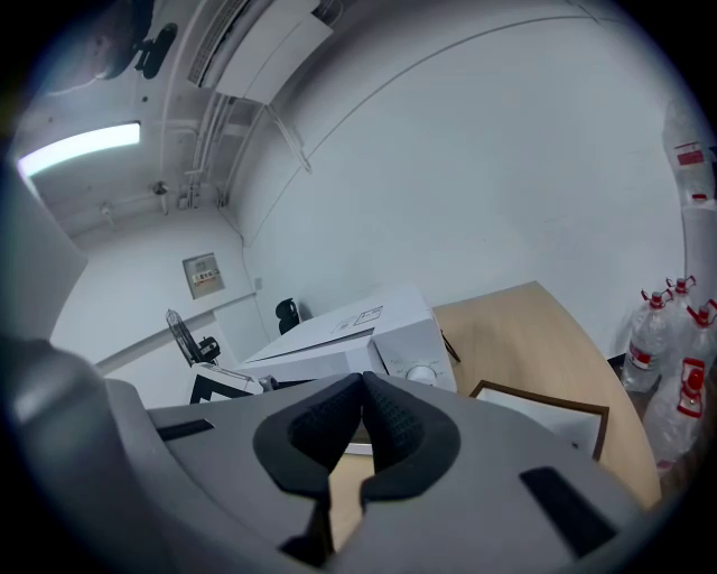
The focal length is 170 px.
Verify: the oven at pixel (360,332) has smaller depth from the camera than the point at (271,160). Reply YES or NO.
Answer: YES
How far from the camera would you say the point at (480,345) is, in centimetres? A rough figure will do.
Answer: 47 cm
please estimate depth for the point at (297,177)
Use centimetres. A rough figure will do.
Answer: 135 cm
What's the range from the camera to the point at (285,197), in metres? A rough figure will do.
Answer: 1.52 m
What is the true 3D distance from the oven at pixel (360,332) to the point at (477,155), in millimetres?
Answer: 1055 mm
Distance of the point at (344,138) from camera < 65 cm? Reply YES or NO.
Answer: NO
